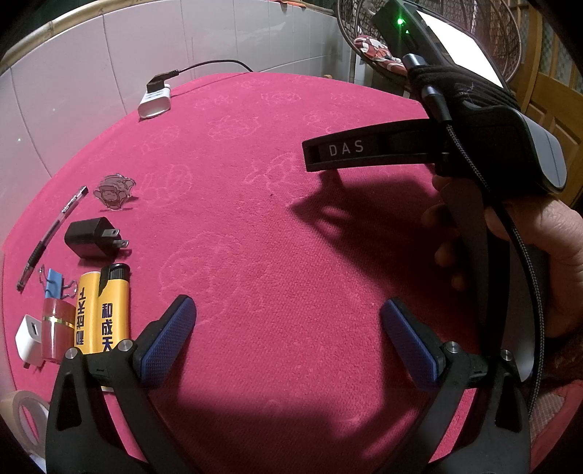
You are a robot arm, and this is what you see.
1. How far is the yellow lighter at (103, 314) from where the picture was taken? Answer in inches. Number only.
3.6
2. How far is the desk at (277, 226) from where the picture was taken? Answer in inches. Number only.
5.7
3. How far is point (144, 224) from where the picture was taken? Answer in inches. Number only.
5.7
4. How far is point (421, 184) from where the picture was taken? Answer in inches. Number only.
6.7
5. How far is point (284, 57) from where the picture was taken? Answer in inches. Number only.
27.7
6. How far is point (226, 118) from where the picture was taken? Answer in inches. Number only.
9.6
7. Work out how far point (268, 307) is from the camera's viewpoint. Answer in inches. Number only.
4.5
